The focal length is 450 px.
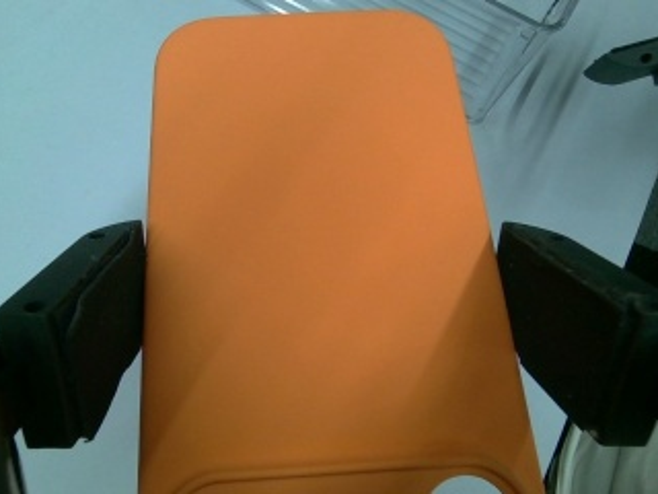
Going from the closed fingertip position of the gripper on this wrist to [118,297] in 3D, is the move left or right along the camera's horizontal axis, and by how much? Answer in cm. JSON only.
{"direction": "left", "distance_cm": 3.8}

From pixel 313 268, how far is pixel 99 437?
161 mm

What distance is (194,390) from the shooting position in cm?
7.9

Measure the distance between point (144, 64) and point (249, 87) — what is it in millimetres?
196

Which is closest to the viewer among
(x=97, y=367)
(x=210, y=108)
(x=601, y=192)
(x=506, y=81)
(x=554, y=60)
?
(x=97, y=367)

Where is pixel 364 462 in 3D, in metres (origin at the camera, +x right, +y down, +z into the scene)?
(0.006, 0.038, 0.080)

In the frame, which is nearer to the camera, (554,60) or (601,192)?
(601,192)

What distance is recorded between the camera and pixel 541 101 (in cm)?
28.5

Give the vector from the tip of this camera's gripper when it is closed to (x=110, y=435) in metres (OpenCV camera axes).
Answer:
(-0.097, 0.075, 0.074)

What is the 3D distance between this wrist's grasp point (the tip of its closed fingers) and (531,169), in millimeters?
199

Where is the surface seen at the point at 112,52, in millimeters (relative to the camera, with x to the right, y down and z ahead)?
(-129, -116, 254)

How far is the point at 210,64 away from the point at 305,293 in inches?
2.20

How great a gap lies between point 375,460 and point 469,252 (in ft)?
0.143

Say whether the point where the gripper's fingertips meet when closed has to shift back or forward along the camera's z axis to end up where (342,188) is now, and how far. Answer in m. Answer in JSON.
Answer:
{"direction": "back", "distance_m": 0.022}

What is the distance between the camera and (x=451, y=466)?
0.266ft

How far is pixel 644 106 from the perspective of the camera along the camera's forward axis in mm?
296

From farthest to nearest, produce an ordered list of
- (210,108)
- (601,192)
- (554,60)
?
(554,60) → (601,192) → (210,108)

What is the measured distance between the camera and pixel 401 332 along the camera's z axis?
87 mm

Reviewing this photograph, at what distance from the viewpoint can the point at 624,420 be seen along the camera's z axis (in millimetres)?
71

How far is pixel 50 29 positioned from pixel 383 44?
0.819ft

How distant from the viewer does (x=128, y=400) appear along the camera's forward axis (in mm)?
194

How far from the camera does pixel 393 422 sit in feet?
0.269

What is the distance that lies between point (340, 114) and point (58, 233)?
0.602 ft

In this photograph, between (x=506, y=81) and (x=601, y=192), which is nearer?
(x=506, y=81)

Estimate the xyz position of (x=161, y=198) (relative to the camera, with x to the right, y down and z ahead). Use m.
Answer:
(-0.034, -0.010, 0.089)

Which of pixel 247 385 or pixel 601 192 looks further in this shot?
pixel 601 192

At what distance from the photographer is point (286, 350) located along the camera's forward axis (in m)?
0.083
